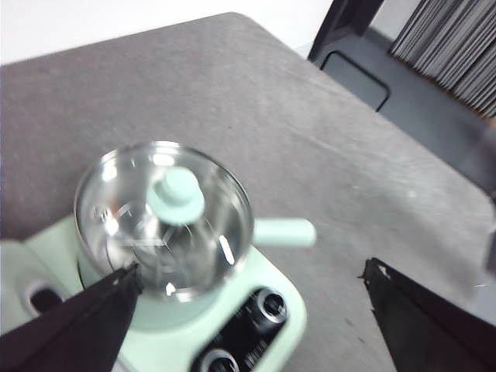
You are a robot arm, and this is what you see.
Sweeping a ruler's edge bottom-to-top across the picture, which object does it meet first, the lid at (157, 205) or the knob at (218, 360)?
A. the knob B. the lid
A.

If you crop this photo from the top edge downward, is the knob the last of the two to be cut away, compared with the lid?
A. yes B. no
A.

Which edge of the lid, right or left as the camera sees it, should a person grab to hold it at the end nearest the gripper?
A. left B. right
B.

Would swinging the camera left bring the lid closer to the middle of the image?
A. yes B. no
A.

